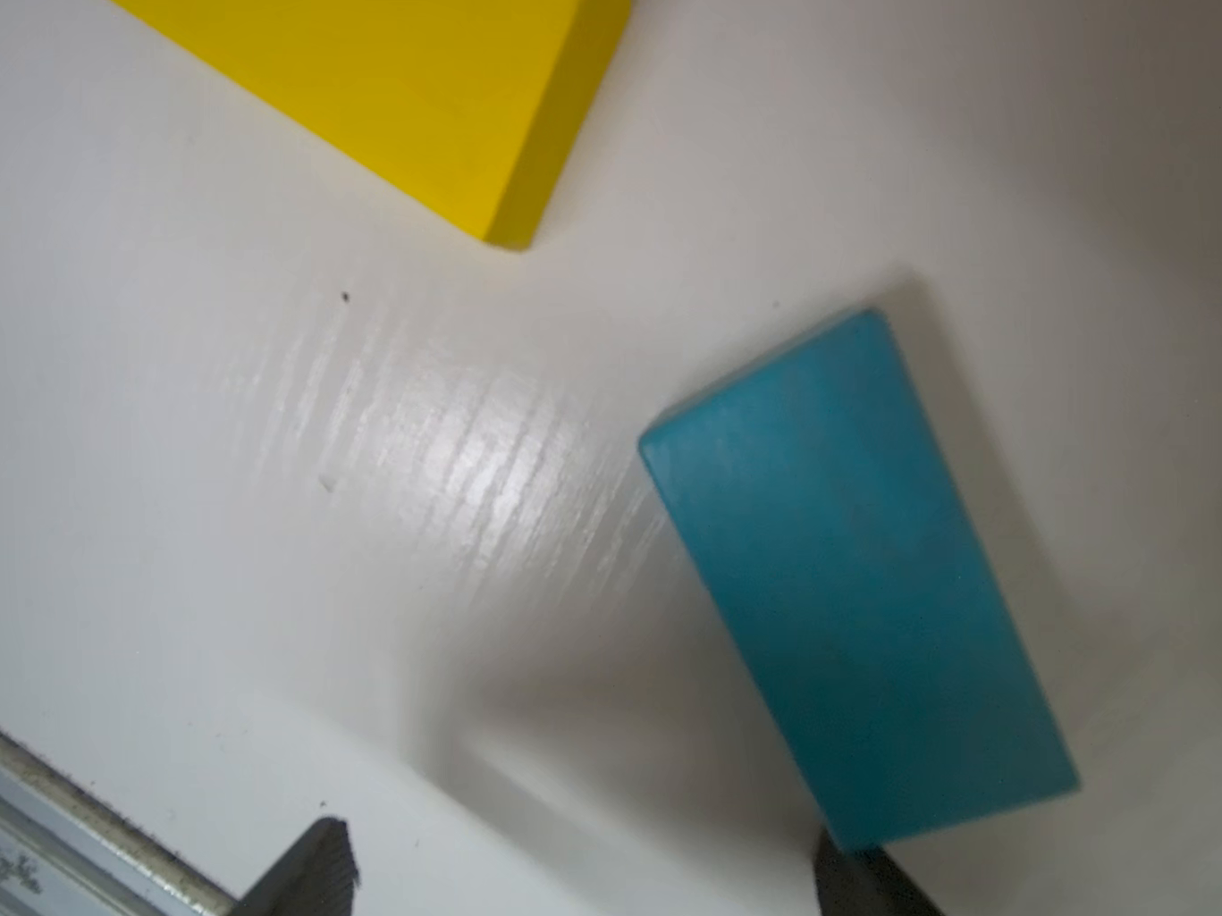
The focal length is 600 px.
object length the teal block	7 centimeters
